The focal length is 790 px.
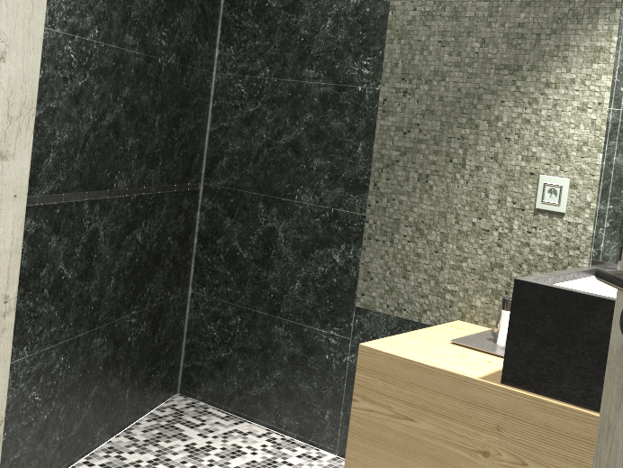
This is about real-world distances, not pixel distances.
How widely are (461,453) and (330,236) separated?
1.39 meters

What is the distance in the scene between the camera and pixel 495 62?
300cm

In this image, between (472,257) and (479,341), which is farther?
(472,257)

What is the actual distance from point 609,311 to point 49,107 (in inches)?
76.0

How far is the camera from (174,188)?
3830mm

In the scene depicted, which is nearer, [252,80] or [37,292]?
[37,292]

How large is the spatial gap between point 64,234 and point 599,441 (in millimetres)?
2141

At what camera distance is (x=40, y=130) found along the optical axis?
110 inches

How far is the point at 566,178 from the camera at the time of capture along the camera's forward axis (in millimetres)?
2809

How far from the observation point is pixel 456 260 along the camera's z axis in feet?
10.3

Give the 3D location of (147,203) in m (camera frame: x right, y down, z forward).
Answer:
(-0.69, -0.14, 3.60)

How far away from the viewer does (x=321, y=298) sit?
3621 mm

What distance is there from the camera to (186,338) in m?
4.21

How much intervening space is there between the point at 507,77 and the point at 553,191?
1.61ft

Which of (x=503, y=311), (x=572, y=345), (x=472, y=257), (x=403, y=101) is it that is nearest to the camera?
(x=572, y=345)

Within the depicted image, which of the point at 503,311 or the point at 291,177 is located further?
the point at 291,177

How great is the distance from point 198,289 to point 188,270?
11cm

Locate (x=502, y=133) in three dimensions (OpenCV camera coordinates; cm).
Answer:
(74, -39, 298)

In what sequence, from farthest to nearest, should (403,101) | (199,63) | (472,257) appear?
(199,63)
(403,101)
(472,257)

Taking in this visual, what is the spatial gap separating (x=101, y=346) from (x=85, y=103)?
1003 mm

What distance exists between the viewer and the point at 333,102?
3.55 meters

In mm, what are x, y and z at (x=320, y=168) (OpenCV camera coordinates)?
(41, -297, 3611)

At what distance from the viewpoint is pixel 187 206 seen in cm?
401
